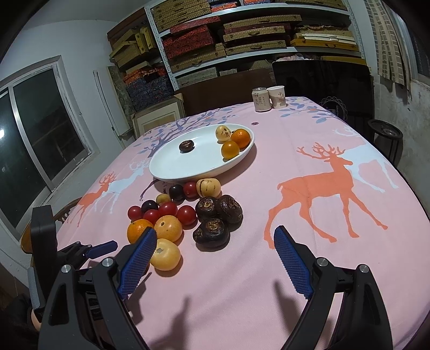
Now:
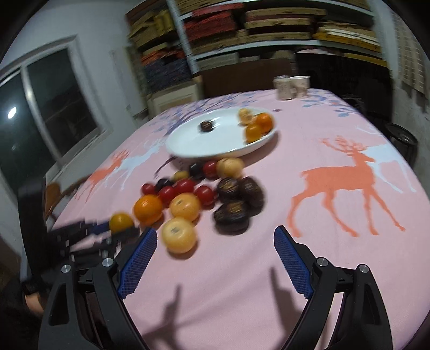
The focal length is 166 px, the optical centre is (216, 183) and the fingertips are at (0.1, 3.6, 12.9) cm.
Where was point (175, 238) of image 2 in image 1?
[160, 258]
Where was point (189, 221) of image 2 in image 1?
[171, 241]
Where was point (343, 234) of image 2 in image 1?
[321, 240]
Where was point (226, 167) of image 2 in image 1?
[204, 187]
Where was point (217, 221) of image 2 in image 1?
[196, 240]
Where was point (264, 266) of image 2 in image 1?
[245, 277]
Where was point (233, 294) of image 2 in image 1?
[218, 305]
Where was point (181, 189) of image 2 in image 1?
[164, 210]
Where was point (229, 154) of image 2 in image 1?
[208, 173]
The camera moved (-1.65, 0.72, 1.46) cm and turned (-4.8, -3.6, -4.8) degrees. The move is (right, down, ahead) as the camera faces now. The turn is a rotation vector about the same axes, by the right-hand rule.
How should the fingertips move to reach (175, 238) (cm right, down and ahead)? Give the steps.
Same point in image 1: (160, 258)
Lens distortion: too large to triangulate
Estimated depth ≈ 17.2 cm
Right of the camera ≈ -4.5 cm
Down from the camera ≈ 6.1 cm
From the fingertips = (right, down, depth) - fingertips = (-4.5, 6.1, 17.2) - (0.1, 3.6, 12.9) = (-4.6, 2.5, 4.3) cm
Between the fingers? no
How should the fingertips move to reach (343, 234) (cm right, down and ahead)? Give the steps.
Same point in image 1: (321, 240)
Lens distortion: too large to triangulate
Estimated depth ≈ 14.2 cm
Right of the camera ≈ 14.6 cm
Down from the camera ≈ 5.8 cm
From the fingertips = (right, down, depth) - fingertips = (14.6, 5.8, 14.2) - (0.1, 3.6, 12.9) = (14.5, 2.2, 1.3) cm
Between the fingers? no
